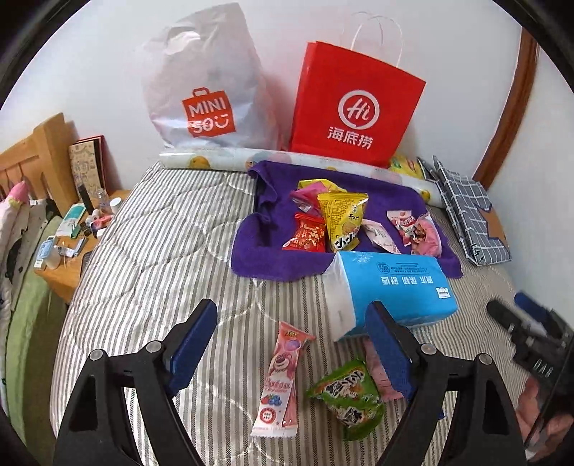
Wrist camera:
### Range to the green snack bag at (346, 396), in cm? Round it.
Roughly 15 cm from the viewpoint.

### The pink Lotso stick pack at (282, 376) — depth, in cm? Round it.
Maybe 16 cm.

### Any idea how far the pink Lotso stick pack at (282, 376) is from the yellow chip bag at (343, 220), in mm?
Close to 189 mm.

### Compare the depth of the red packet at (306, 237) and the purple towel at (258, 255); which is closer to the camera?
Should be the purple towel.

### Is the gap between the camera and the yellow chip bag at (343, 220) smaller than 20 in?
yes

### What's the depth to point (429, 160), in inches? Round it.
Maybe 22 in.

